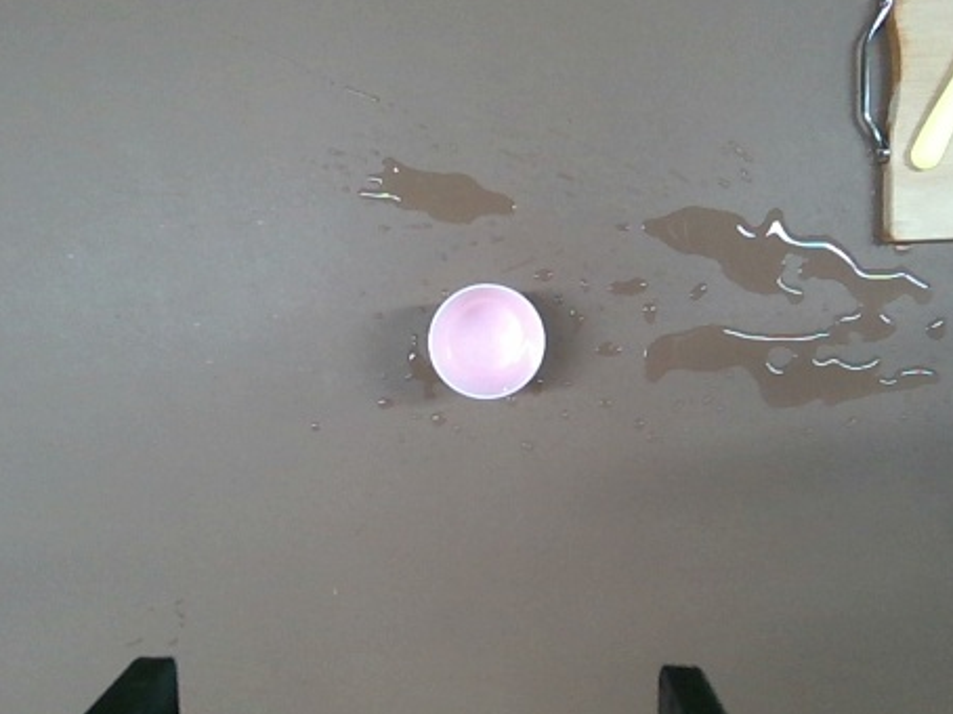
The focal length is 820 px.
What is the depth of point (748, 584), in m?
0.645
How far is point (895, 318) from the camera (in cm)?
61.6
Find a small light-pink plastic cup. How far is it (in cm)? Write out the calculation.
Location: (488, 334)
Endpoints: (427, 341), (544, 341)
Size in the image = 544 - 427 = 117 px
True size ~ 7.9 cm
Distance from the camera = focal length * true size / size in the image = 820 * 7.9 / 117 = 55.4 cm
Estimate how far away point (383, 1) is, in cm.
59.3
